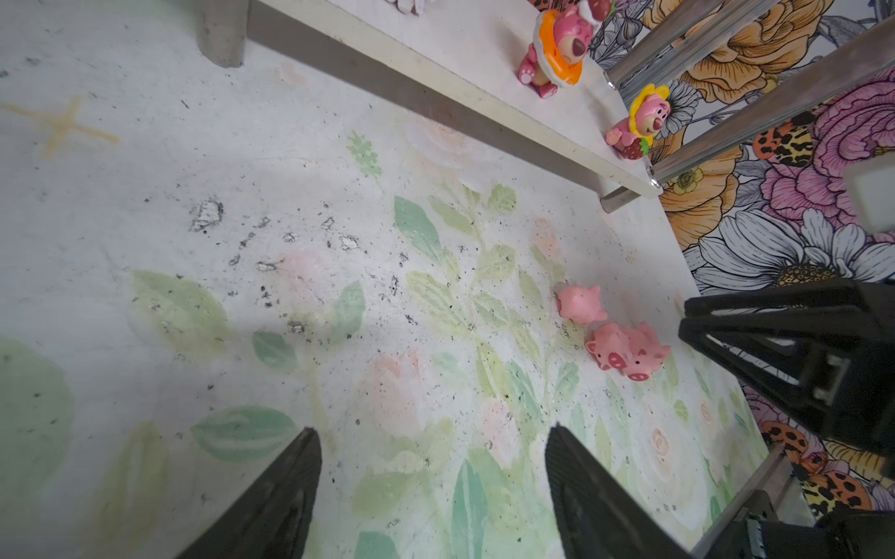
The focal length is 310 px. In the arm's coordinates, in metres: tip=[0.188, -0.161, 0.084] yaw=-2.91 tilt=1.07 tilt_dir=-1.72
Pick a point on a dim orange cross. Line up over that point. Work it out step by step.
Dim orange cross: at (63, 123)
Spot straight below the gripper: (343, 450)
Error right in the image ≈ -0.138 m
Error up in the image ≈ 0.114 m
Image right, in the arm's axes = (cos(yaw), sin(yaw)) = (cos(-2.91), sin(-2.91)) = (-0.973, -0.230)
Image up, in the arm's axes = (-sin(yaw), cos(yaw)) = (0.230, -0.973)
Move = error right · image right + error up · image up = -0.138 · (-0.973, -0.230) + 0.114 · (0.230, -0.973) = (0.160, -0.079) m
New position = tip + move = (0.188, -0.161) + (0.160, -0.079) = (0.348, -0.240) m
Distance to move = √(0.160² + (-0.079)²) = 0.178 m
Lined up already (within 0.02 m)? 0.178 ≥ 0.02, so no
